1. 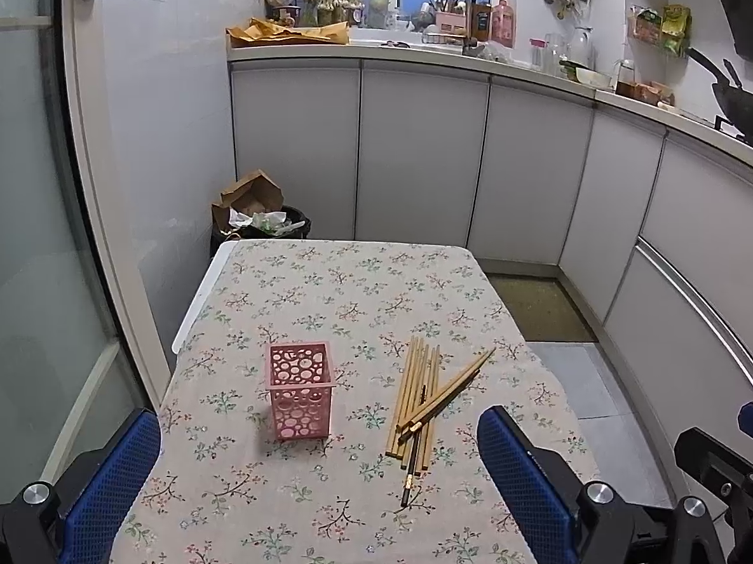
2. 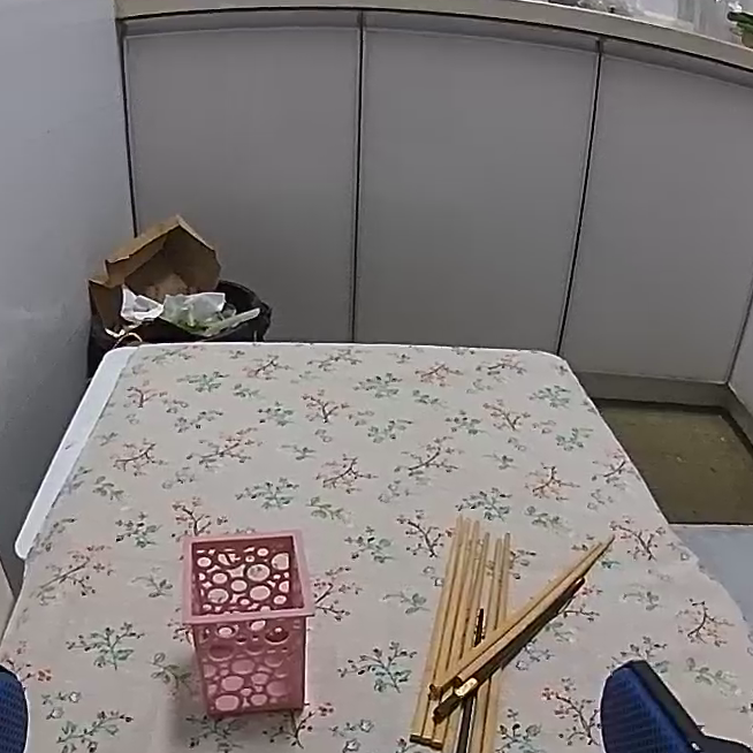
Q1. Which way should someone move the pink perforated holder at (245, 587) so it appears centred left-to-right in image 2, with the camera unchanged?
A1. right

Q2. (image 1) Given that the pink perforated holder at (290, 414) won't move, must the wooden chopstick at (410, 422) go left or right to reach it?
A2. left

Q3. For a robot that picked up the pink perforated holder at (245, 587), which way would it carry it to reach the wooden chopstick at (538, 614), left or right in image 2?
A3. right

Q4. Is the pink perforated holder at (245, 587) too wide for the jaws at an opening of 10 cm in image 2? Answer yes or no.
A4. No

